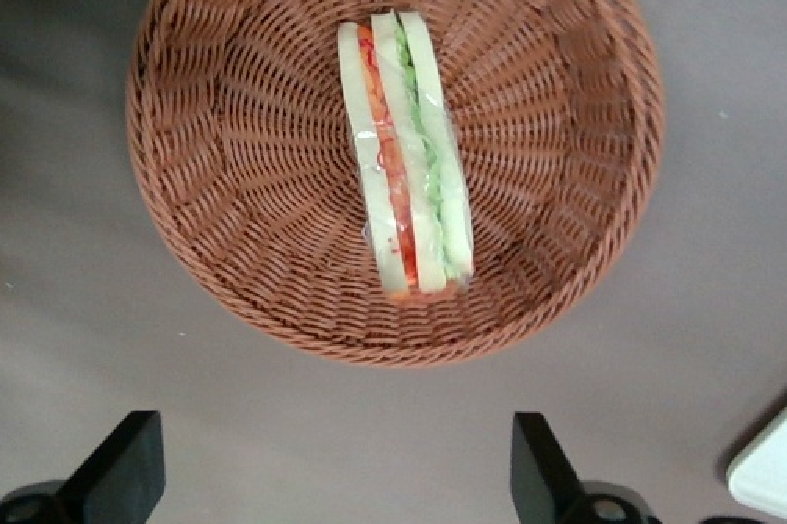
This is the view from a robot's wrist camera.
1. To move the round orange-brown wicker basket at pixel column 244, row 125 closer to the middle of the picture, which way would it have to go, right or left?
right
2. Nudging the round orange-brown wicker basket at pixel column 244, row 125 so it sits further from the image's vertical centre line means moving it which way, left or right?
left
